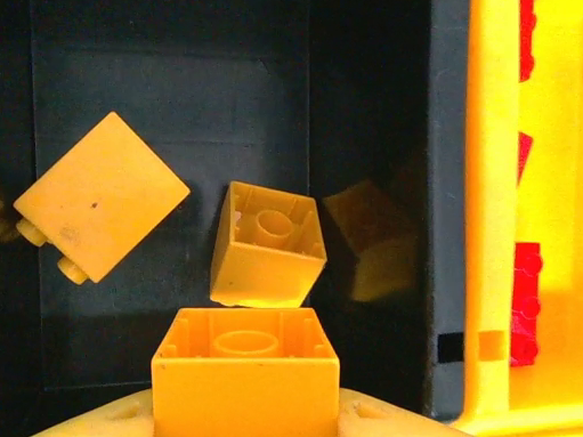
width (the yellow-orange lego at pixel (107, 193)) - 1.5 inches
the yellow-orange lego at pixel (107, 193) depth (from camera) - 5.0 inches
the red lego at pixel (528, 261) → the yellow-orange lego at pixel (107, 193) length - 5.9 inches
